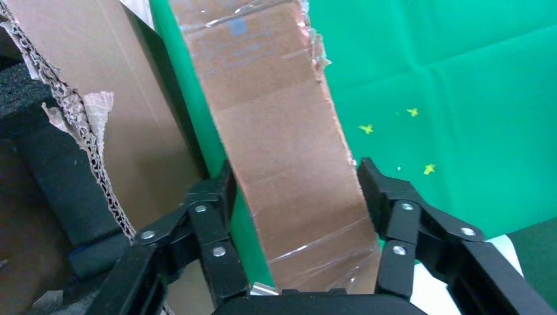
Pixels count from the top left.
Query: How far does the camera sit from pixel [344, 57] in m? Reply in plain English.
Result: 0.385 m, roughly.
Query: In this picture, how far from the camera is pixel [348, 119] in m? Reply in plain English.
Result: Close to 0.396 m.
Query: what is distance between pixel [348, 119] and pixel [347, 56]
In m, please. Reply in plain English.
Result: Straight line: 0.085 m.
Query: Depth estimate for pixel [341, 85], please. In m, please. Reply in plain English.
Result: It's 0.390 m away.
